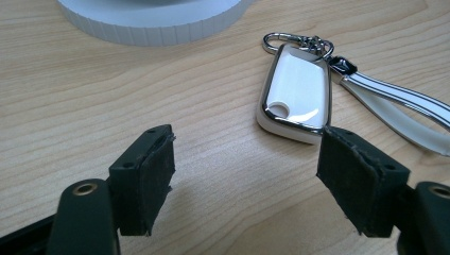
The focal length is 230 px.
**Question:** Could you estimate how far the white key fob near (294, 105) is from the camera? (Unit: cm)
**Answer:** Approx. 13.1 centimeters.

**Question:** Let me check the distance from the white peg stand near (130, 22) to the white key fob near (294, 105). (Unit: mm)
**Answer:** Approx. 125 millimeters.

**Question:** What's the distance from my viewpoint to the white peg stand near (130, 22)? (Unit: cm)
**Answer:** Approx. 16.0 centimeters.

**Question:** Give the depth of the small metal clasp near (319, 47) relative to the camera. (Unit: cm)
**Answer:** Approx. 16.8 centimeters.

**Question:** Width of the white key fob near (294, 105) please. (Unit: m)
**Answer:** Approx. 0.039 meters.

